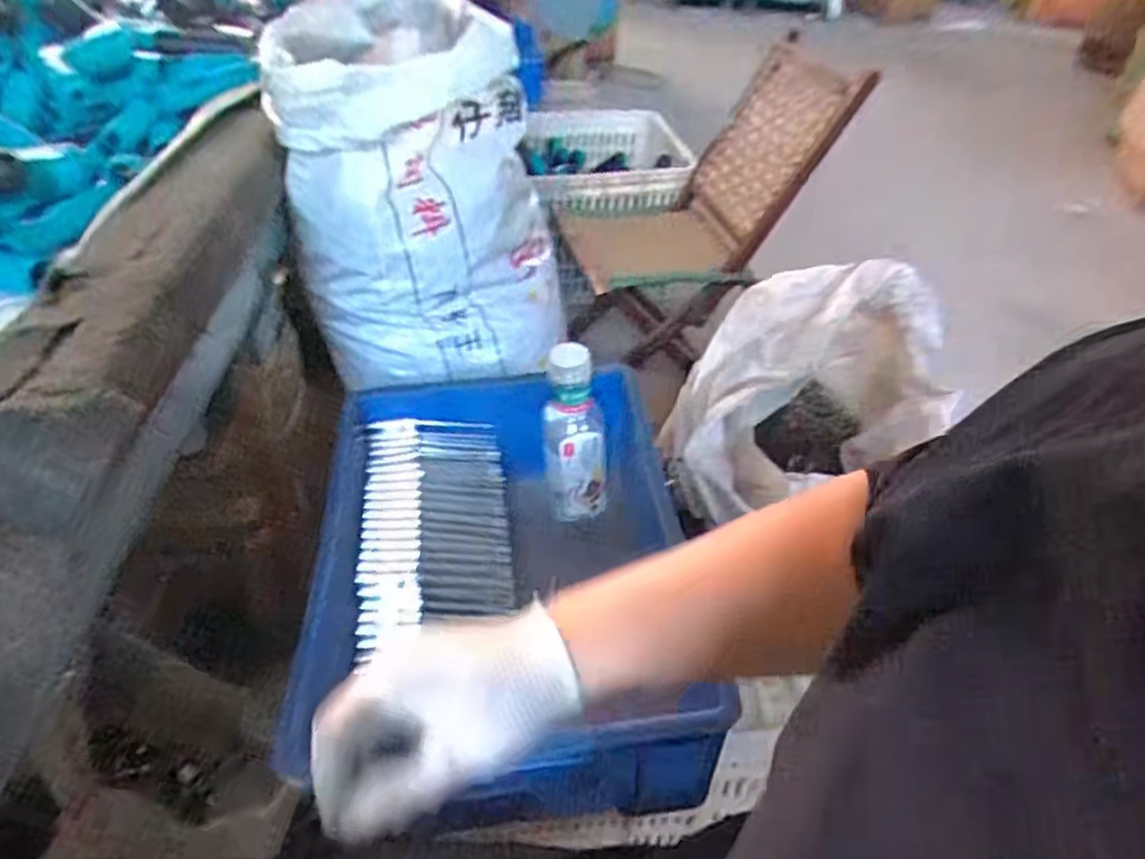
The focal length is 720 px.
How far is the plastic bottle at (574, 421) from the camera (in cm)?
73.3
